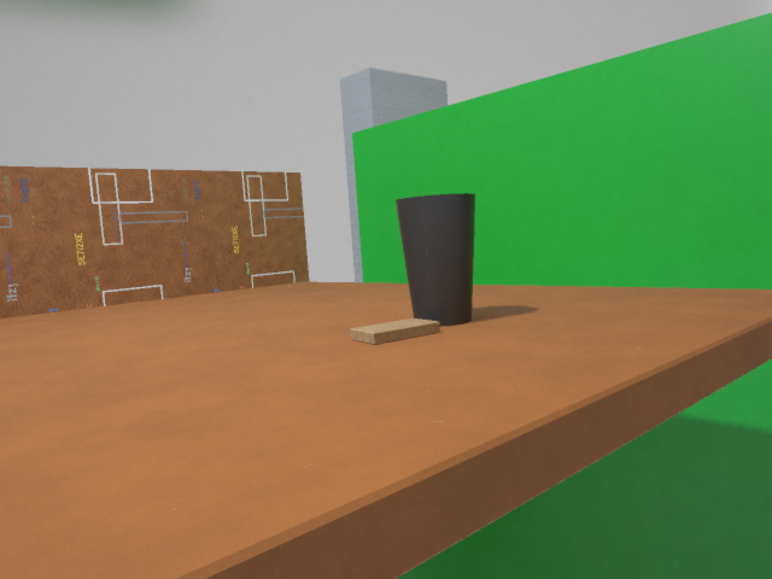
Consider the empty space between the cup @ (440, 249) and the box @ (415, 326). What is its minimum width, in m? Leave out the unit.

0.012

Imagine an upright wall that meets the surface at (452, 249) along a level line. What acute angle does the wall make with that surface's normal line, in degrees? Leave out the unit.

85

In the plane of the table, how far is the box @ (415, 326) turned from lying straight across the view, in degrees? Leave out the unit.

34

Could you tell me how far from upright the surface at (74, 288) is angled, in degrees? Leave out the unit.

0

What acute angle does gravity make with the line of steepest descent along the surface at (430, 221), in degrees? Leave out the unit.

5

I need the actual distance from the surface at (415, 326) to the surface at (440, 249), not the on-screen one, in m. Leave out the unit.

0.070

